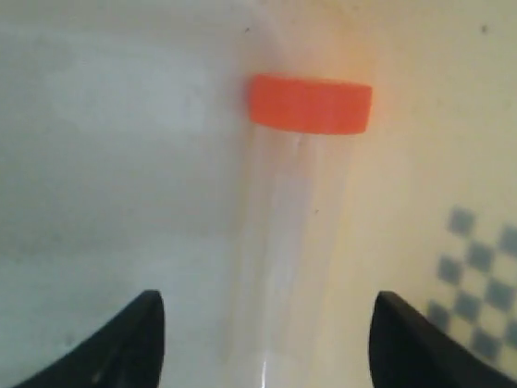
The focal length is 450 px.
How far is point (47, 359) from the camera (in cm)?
13.3
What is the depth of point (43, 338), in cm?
13.0
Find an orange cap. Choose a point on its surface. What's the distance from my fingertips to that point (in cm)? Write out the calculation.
Where the fingertips would meet: at (271, 323), depth: about 12.0 cm
Orange cap: at (288, 104), depth: about 12.3 cm
Forward = object depth - fingertip depth = 12.3 - 12.0 = 0.3 cm
Right of the fingertips: about 0.4 cm
Down from the fingertips: about -5.9 cm
Straight-line distance = sqrt(forward^2 + right^2 + down^2) = sqrt(0.3^2 + 0.4^2 + (-5.9)^2) = 5.9 cm
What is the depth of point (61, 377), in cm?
7.6
